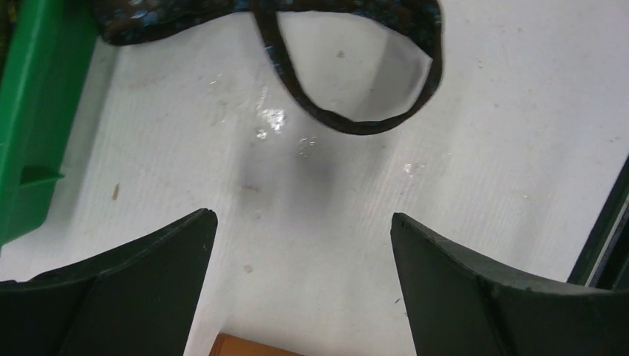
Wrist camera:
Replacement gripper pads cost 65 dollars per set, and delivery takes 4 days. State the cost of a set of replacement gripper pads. A set of replacement gripper pads costs 65 dollars.
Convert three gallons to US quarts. 12 quarts
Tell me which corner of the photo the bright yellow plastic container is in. The plastic container is green rather than yellow, and it is in the upper left corner.
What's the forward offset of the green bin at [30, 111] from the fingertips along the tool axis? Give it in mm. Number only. 49
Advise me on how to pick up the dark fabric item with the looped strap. Close the gripper around the looped strap and lift slowly so the fabric doesn't slip.
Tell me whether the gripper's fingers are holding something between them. No, there is nothing held between the gripper's fingers.
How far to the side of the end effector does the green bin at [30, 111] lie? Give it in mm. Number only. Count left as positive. 142
